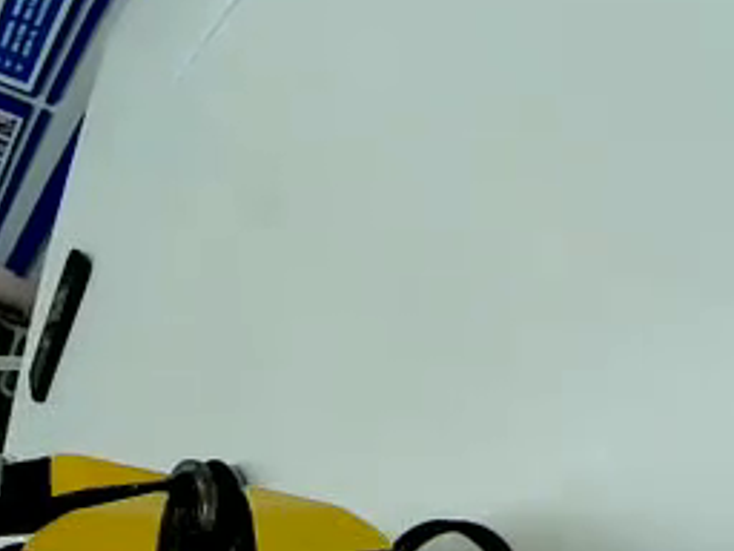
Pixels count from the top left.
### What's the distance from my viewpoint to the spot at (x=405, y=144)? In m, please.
The spot at (x=405, y=144) sits about 0.208 meters away.

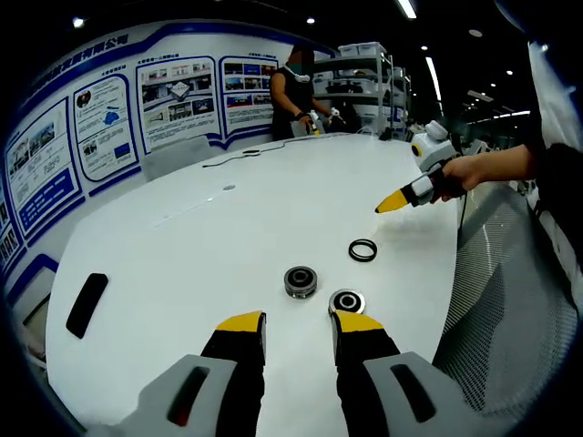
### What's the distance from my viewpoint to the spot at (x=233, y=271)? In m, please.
The spot at (x=233, y=271) sits about 0.274 meters away.

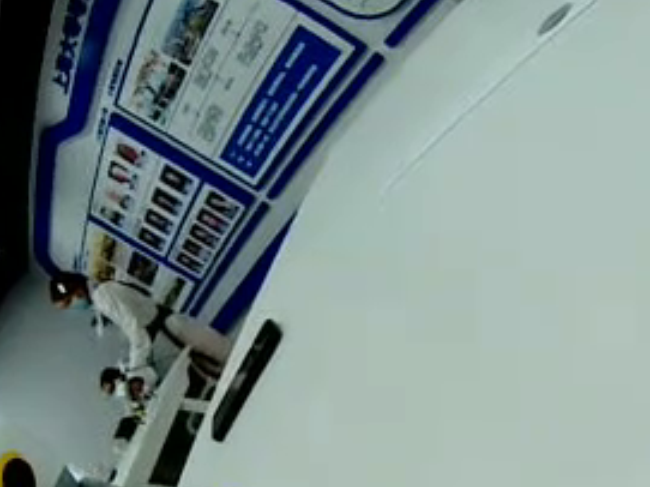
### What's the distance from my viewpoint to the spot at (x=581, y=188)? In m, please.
The spot at (x=581, y=188) sits about 0.211 meters away.

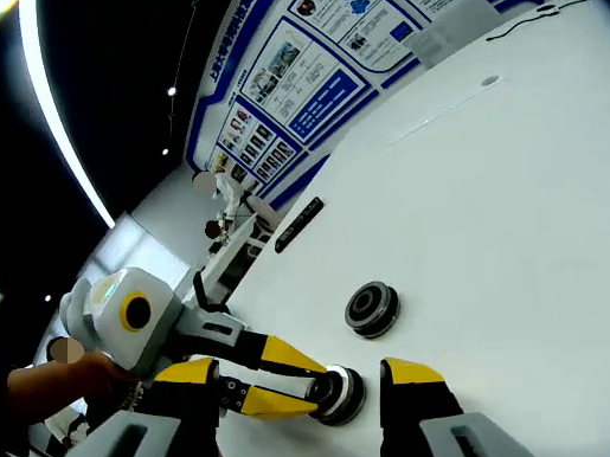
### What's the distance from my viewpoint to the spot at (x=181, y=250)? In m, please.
The spot at (x=181, y=250) sits about 3.862 meters away.

